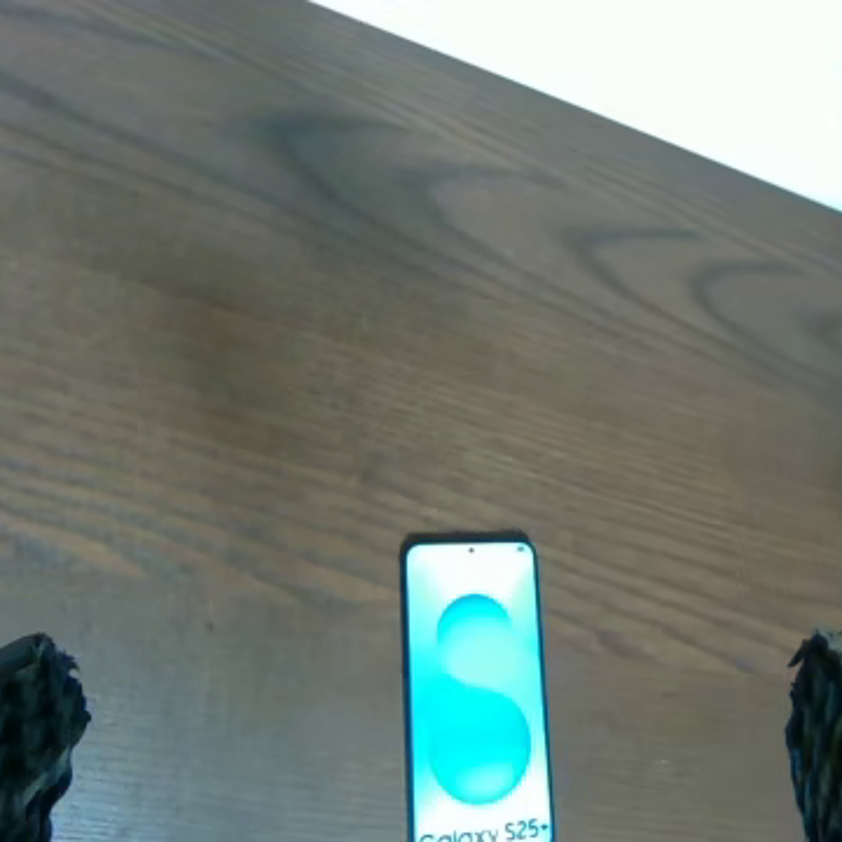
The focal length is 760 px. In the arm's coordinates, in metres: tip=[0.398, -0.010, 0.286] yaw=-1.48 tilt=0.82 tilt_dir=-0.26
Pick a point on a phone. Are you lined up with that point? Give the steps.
Phone: pixel (471, 574)
Spot straight below the gripper: (224, 661)
Gap right in the picture ≈ 0.121 m
Gap up in the picture ≈ 0.044 m
Picture right, in the arm's axes = (cos(yaw), sin(yaw)) = (cos(-1.48), sin(-1.48)) = (0.091, -0.996)
Picture up, in the arm's axes = (-sin(yaw), cos(yaw)) = (0.996, 0.091)
Move = gap right × picture right + gap up × picture up = 0.121 × (0.091, -0.996) + 0.044 × (0.996, 0.091) = (0.055, -0.117) m
New position = tip + move = (0.398, -0.010) + (0.055, -0.117) = (0.453, -0.127) m
Length of the move = √(0.055² + (-0.117)²) = 0.129 m
Lined up (within 0.02 m)? 0.129 ≥ 0.02, so no
